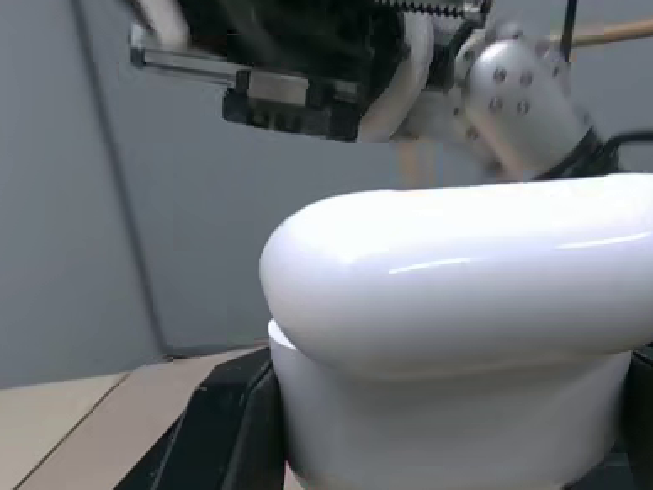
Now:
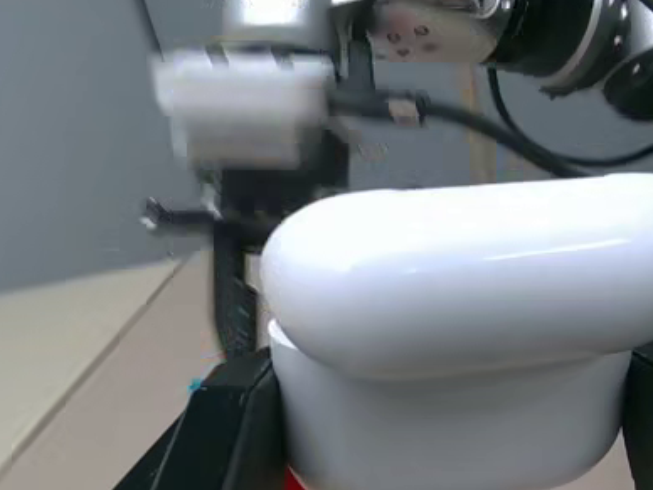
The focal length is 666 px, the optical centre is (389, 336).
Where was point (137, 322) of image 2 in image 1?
[71, 446]
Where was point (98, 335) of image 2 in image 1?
[27, 459]
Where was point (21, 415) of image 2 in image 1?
out of view
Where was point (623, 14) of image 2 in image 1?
hidden
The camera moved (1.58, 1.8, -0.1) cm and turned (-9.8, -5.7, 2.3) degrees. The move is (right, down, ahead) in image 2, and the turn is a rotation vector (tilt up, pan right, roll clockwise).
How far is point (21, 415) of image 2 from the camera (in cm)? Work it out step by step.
Same point in image 1: out of view, so can't triangulate
Estimated depth: about 48.9 cm
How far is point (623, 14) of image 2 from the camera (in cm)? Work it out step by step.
Same point in image 1: hidden, so can't triangulate
Estimated depth: about 30.9 cm
